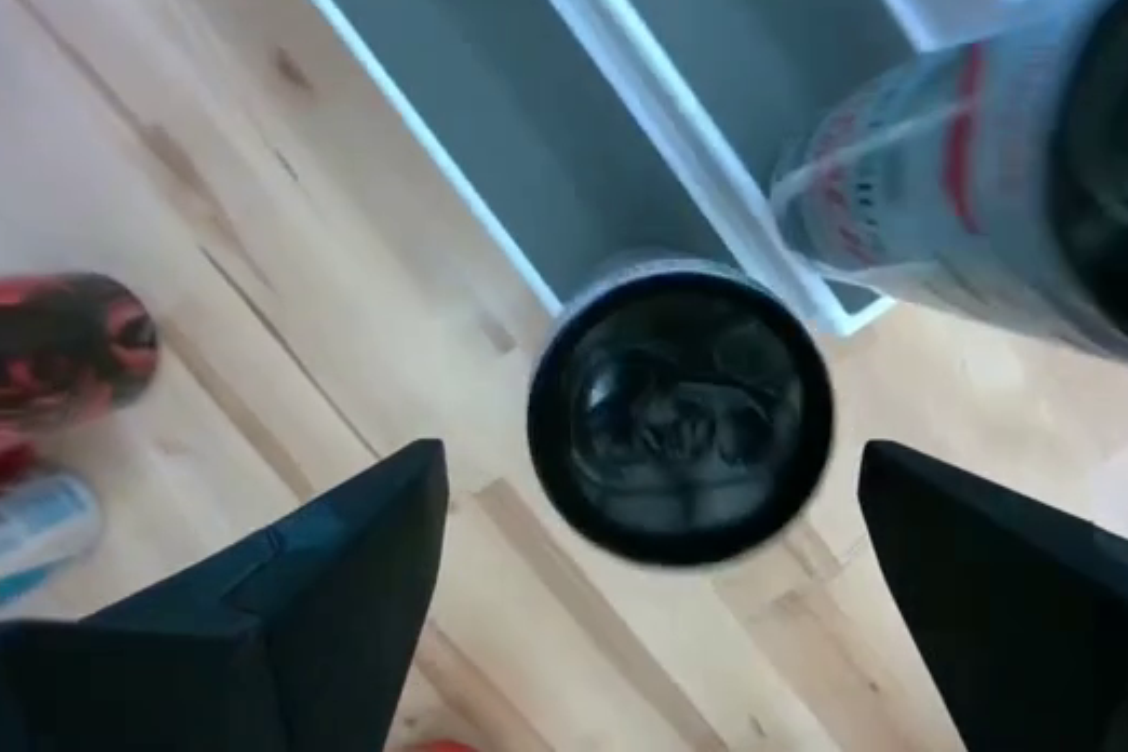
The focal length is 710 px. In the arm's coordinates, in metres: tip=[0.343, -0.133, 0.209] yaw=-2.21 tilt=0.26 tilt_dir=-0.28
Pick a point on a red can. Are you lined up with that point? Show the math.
Red can: pixel (35, 342)
Where the gripper would land: (675, 450)
Gap right in the picture ≈ -0.229 m
Gap up in the picture ≈ 0.007 m
Picture right, in the arm's axes = (cos(yaw), sin(yaw)) = (cos(-2.21), sin(-2.21)) = (-0.597, -0.803)
Picture up, in the arm's axes = (-sin(yaw), cos(yaw)) = (0.803, -0.597)
Move = gap right × picture right + gap up × picture up = -0.229 × (-0.597, -0.803) + 0.007 × (0.803, -0.597) = (0.142, 0.180) m
New position = tip + move = (0.343, -0.133) + (0.142, 0.180) = (0.485, 0.047) m
Length of the move = √(0.142² + 0.180²) = 0.229 m
Lined up (within 0.02 m)? 0.229 ≥ 0.02, so no
